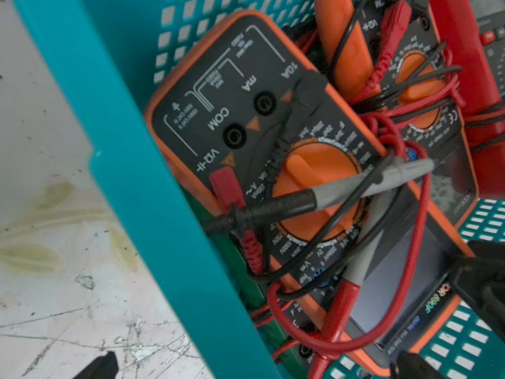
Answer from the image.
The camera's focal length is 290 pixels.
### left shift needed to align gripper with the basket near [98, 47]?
yes

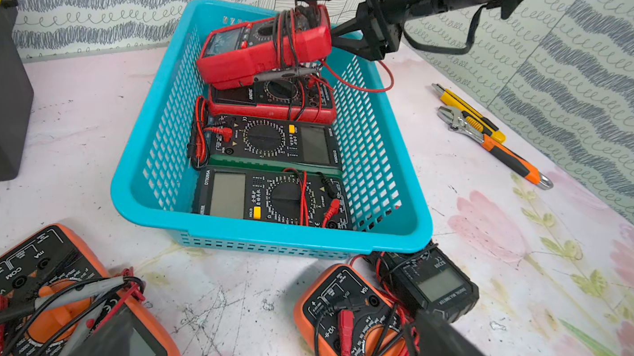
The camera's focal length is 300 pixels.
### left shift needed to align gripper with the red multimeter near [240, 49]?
yes

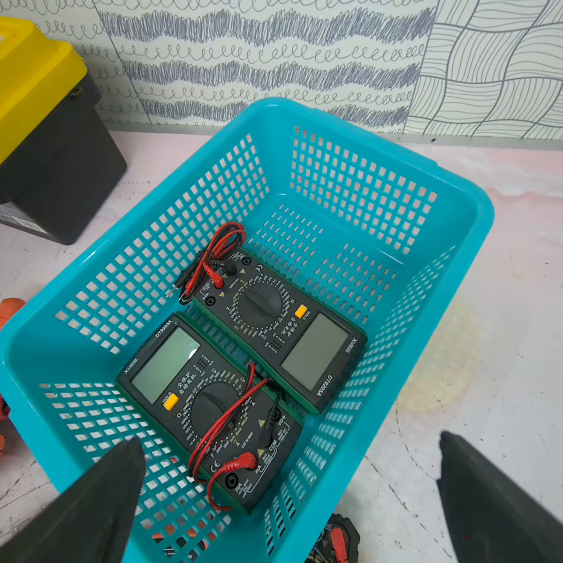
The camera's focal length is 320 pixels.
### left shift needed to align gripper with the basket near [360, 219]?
no

